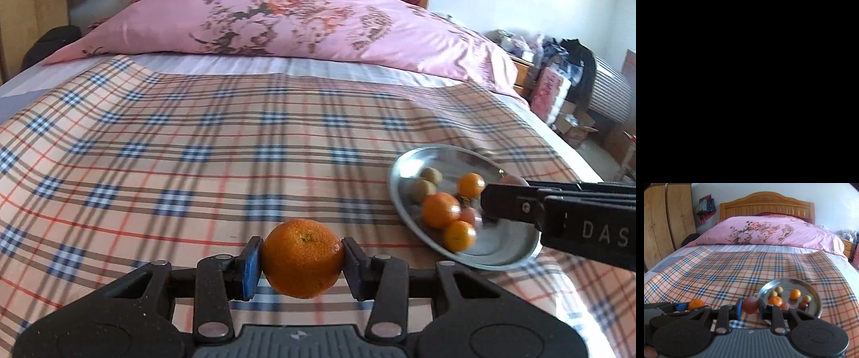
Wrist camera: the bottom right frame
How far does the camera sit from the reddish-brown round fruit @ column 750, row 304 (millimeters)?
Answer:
130 mm
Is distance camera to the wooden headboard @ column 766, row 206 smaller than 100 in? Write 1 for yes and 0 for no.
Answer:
1
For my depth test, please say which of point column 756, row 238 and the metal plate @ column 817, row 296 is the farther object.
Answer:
point column 756, row 238
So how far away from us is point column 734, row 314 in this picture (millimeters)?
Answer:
92 mm
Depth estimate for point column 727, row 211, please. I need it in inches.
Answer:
70.3 in
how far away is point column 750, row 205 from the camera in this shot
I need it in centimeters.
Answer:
162.4 cm
